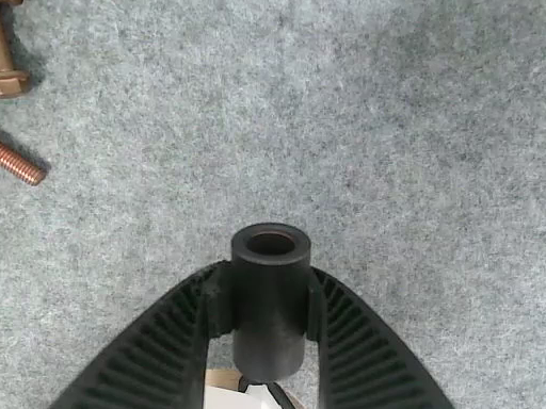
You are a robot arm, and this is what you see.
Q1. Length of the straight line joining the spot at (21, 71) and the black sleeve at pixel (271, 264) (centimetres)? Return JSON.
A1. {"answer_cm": 16.0}

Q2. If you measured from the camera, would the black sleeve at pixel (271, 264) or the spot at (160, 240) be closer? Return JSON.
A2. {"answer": "black sleeve at pixel (271, 264)"}

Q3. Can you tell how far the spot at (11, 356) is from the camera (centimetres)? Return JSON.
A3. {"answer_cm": 26.5}

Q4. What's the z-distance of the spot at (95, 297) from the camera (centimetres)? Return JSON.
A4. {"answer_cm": 25.5}

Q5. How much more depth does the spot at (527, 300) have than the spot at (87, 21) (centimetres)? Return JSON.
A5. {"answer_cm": 3.6}

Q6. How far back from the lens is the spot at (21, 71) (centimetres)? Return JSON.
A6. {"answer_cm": 21.1}

